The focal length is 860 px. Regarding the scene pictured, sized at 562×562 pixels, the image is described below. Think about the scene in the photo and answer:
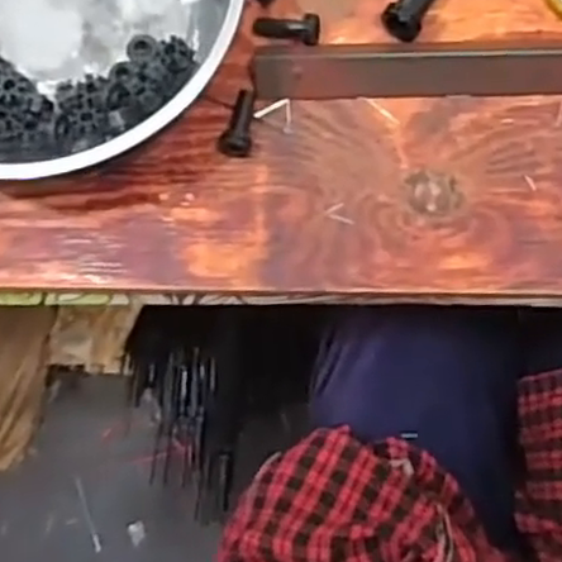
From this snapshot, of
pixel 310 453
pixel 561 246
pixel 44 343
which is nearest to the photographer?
pixel 561 246

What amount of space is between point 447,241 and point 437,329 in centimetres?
15.1

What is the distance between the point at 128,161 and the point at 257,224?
8.3 centimetres

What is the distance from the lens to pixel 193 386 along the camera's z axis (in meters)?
1.140

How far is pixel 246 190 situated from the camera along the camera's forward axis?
1.633 feet

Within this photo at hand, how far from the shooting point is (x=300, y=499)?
530mm

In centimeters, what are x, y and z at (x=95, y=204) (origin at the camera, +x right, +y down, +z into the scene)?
(-10.6, -4.5, 50.6)

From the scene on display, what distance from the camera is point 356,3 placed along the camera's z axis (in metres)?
0.514

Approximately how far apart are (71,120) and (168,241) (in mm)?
88

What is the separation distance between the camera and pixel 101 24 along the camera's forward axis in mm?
524

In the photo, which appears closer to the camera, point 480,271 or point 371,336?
point 480,271

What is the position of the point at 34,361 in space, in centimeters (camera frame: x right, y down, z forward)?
(-32.1, 10.4, 119.0)

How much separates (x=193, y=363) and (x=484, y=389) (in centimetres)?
58.7

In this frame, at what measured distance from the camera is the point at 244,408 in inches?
43.23

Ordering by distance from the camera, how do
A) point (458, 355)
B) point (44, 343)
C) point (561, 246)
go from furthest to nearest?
point (44, 343), point (458, 355), point (561, 246)

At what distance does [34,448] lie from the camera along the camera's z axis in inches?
49.35

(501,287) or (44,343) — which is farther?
(44,343)

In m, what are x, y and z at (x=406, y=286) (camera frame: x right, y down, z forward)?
(0.070, 0.003, 0.478)

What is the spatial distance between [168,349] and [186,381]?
48mm

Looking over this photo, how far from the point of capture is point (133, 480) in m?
1.221

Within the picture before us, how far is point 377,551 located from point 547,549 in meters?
0.157

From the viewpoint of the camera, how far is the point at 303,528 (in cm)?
51.8

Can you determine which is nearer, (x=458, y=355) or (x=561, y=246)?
(x=561, y=246)
